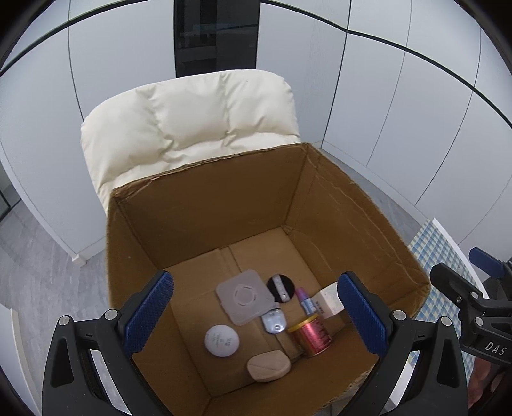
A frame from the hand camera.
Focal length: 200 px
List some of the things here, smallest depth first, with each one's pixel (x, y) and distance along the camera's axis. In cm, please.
- beige oval object: [269, 366], 22.5 cm
- pink cylindrical can: [311, 333], 25.3 cm
- white round container: [221, 340], 26.6 cm
- small white box: [327, 301], 29.0 cm
- silver plastic device: [274, 322], 29.5 cm
- black round object: [289, 286], 34.4 cm
- cardboard box: [289, 210], 40.1 cm

